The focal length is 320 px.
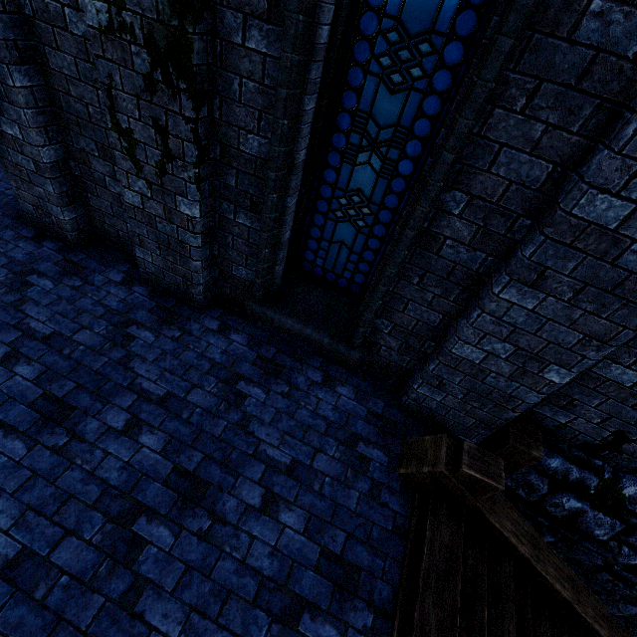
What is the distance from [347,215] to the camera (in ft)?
11.3

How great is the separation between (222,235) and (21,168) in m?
2.66

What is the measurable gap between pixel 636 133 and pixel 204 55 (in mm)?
2915

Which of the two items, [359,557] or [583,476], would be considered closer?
[359,557]

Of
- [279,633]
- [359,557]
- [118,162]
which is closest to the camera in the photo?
[279,633]

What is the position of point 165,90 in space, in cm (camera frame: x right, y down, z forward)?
(-124, -186, 259)

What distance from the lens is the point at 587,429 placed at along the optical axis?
3.41m

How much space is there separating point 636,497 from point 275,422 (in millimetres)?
4057

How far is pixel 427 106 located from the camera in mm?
2602

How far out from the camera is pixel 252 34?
2.37 metres

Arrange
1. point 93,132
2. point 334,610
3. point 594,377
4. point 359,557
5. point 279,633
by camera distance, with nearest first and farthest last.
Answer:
point 279,633, point 334,610, point 359,557, point 594,377, point 93,132

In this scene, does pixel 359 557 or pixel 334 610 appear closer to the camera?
pixel 334 610

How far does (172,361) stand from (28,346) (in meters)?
1.44

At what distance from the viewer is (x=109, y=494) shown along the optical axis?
268 cm

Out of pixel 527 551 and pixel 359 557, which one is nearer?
pixel 359 557

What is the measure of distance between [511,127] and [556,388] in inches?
100

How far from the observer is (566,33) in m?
1.80

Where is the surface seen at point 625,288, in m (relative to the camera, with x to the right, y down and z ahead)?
(2.12, -0.21, 2.20)

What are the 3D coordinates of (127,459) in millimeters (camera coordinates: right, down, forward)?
(-1724, 1274, 2881)

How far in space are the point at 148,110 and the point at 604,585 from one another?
7332 mm

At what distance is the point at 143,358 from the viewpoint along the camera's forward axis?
359 cm

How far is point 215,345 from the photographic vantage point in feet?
12.9

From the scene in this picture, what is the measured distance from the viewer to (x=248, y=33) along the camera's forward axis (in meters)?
2.38
